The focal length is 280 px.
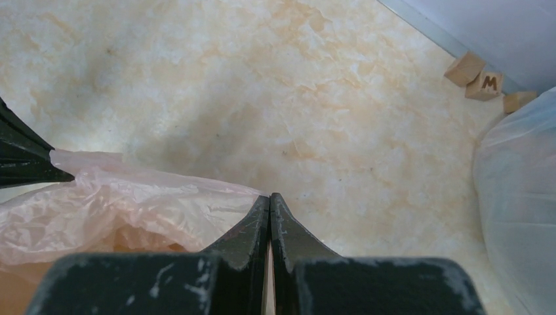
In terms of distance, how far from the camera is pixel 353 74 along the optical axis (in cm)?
41.1

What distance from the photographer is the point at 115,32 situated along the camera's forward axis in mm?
430

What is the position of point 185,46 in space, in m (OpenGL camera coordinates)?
(-0.139, 0.169, -0.424)

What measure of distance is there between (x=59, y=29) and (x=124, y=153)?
0.223 meters

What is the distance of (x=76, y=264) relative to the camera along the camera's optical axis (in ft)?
0.108

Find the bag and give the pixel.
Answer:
(131, 203)

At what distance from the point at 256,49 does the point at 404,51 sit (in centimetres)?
21.7

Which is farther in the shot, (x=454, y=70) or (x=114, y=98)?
(x=114, y=98)

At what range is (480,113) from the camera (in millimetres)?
400

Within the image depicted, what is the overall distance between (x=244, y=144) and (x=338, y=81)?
0.538 feet

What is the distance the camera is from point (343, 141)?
0.406m

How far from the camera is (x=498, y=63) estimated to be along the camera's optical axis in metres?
0.403

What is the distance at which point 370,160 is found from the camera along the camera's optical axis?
40.3 cm

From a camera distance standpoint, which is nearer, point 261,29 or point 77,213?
point 77,213

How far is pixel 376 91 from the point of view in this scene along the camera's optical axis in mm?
408

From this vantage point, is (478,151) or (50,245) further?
(478,151)

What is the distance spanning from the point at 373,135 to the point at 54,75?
0.490 meters

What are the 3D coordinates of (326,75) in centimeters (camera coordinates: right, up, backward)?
(7.0, 12.3, -41.3)
